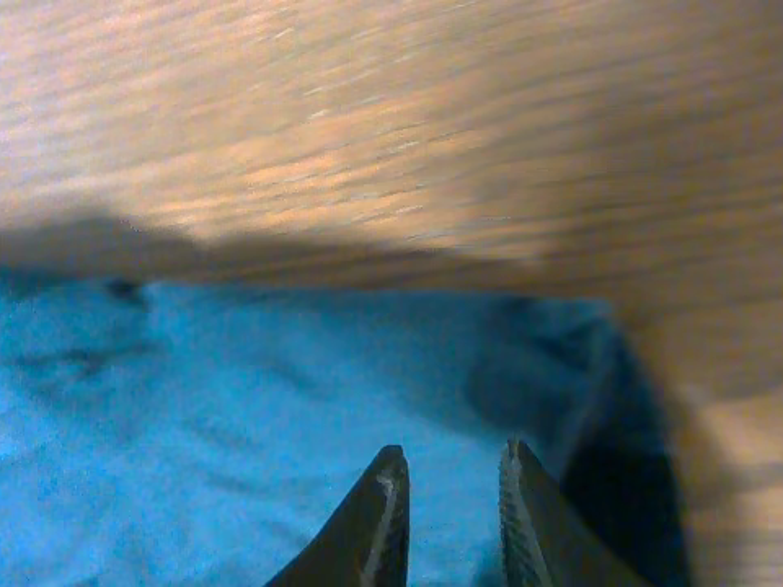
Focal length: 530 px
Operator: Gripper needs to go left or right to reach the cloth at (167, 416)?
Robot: left
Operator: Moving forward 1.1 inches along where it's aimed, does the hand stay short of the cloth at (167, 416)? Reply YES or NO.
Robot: YES
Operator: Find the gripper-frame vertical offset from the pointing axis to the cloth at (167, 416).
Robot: 1.6 inches down
